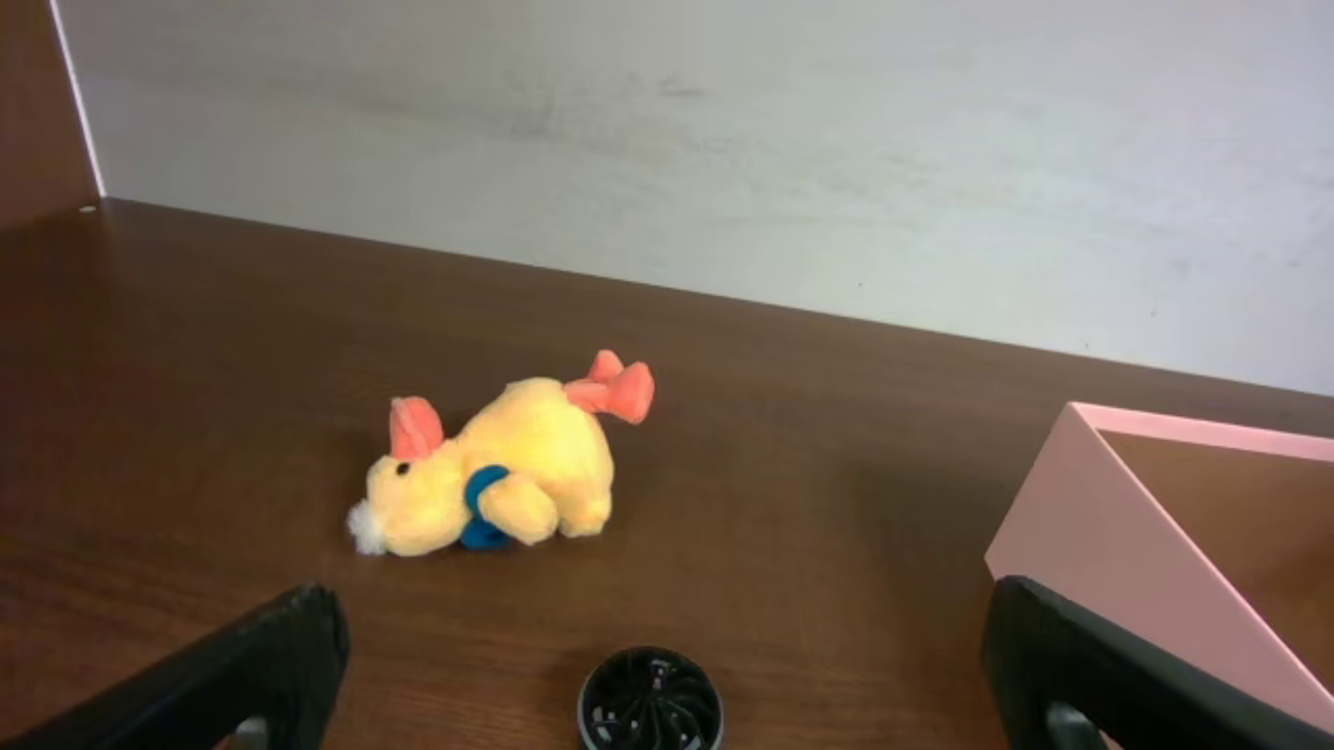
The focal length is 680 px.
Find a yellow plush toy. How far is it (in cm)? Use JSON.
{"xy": [484, 488], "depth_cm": 30.1}
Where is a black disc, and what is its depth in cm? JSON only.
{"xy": [651, 707], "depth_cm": 23.6}
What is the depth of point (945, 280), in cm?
59.6
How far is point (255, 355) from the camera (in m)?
0.433
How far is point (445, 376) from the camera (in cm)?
44.3
